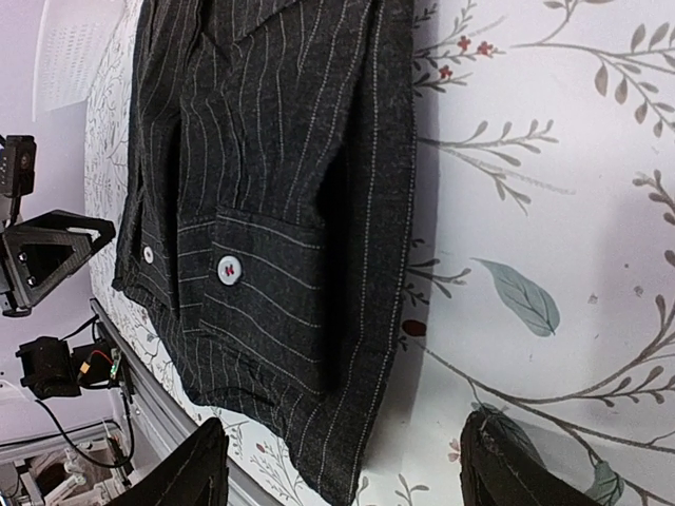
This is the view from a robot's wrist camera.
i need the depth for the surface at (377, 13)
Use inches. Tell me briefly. The surface at (377, 13) has a depth from the camera of 3.3 inches.
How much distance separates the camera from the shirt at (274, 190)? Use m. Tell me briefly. The shirt at (274, 190) appears at a camera distance of 0.121 meters.
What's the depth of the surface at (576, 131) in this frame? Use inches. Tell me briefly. In camera coordinates, the surface at (576, 131) has a depth of 2.6 inches.
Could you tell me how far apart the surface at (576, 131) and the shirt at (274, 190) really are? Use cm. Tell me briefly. Going straight from the surface at (576, 131) to the shirt at (274, 190) covers 9.4 centimeters.
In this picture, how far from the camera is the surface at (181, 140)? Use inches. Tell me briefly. The range from the camera to the surface at (181, 140) is 6.7 inches.
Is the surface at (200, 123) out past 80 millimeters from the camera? yes
